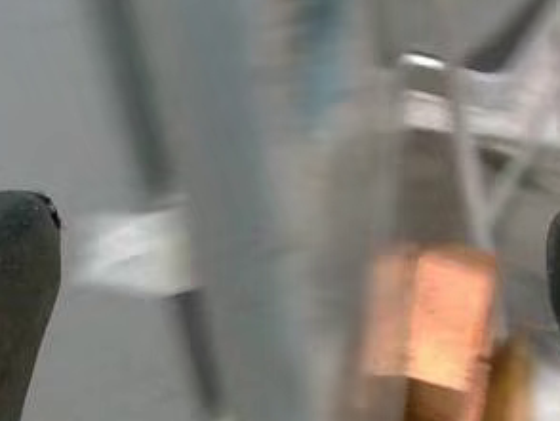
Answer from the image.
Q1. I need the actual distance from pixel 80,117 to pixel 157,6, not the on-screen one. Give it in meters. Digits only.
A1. 0.050

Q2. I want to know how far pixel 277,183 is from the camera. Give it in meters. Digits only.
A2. 0.246

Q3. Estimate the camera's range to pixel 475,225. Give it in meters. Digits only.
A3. 0.920

